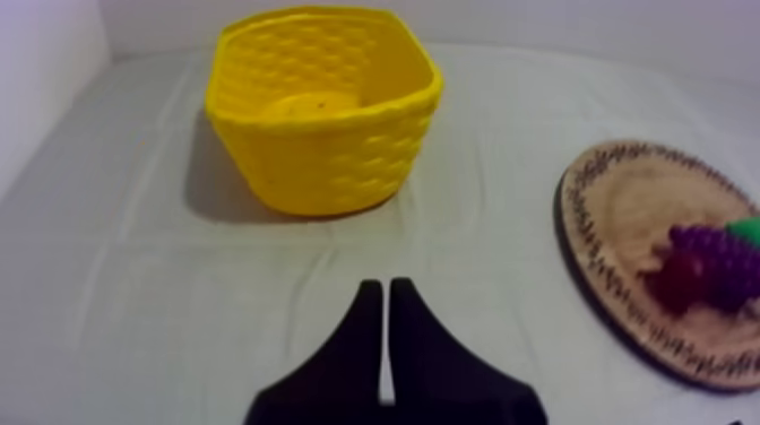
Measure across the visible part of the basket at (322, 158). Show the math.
Physical span ≈ 17.8 cm
Edges: (204, 108), (433, 115)
Span in pixels = √((433 - 204)² + (115 - 108)²) = 229 px
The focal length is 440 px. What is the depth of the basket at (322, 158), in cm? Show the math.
Distance from the camera = focal length × physical span / span in pixels = 440 × 17.8 / 229 = 34.2 cm
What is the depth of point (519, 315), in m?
0.320
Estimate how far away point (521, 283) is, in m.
0.343
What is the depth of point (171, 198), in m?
0.398
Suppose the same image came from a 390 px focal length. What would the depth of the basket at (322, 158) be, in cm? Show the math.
Distance from the camera = focal length × physical span / span in pixels = 390 × 17.8 / 229 = 30.3 cm
